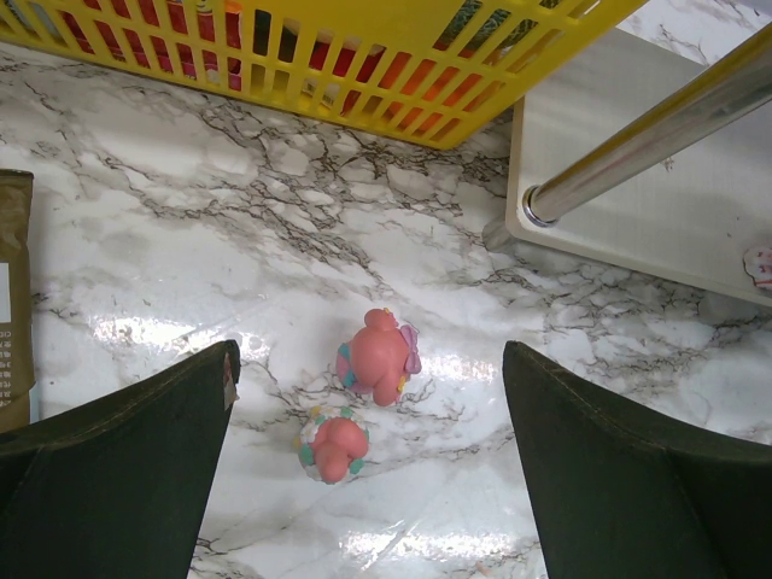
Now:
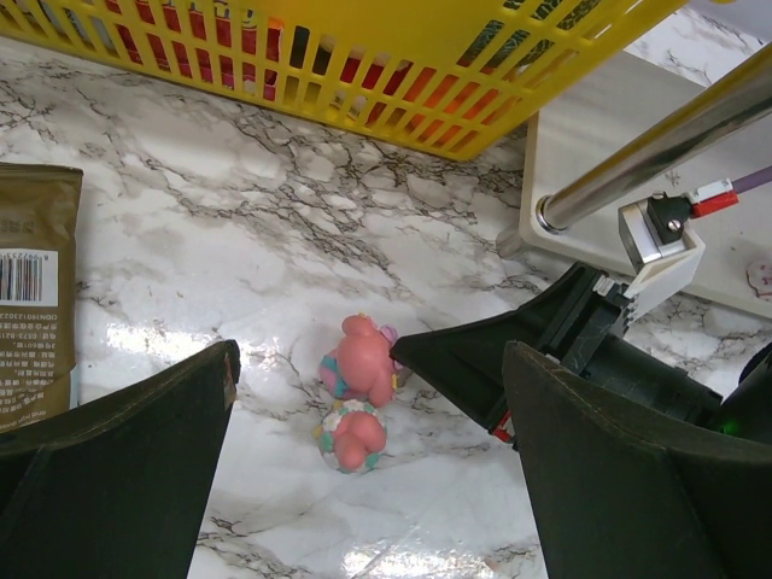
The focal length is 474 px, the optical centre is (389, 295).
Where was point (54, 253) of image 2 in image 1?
[5, 265]
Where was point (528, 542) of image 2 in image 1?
[520, 545]
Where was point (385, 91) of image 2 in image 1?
[358, 78]
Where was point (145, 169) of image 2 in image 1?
[104, 168]
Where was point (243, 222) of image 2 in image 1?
[212, 222]
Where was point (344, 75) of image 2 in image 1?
[313, 61]
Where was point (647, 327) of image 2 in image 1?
[640, 317]
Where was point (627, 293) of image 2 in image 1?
moved
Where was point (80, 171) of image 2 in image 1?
[29, 174]
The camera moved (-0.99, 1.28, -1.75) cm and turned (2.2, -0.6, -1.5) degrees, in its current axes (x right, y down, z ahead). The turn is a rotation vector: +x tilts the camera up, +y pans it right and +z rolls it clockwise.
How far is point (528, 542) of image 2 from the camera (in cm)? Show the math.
Match in image 1: (520, 545)
Lens distortion: small
Corrected for the turn = (520, 545) rotated by (-2.2, 0.6, 1.5) degrees = (521, 573)
Disparity in y = 573 - 542 = 31 px
Pixels from centre = 573 - 295 = 278 px
Depth = (focal length * move down - pixels from centre * move ahead) / disparity = (474 * 1.28 - 278 * (-1.75)) / 31 = (606.72 - (-486.5)) / 31 = 1093.22 / 31 = 35.3 cm
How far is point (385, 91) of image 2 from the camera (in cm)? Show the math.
Match in image 1: (358, 78)
Lens distortion: small
Corrected for the turn = (358, 78) rotated by (-2.2, 0.6, 1.5) degrees = (369, 99)
Disparity in x = 369 - 385 = -16 px
Pixels from centre = 369 - 389 = -20 px
Depth = (focal length * move right - pixels from centre * move ahead) / disparity = (474 * (-0.99) - (-20) * (-1.75)) / (-16) = (-469.26 - 35) / (-16) = -504.26 / (-16) = 31.5 cm
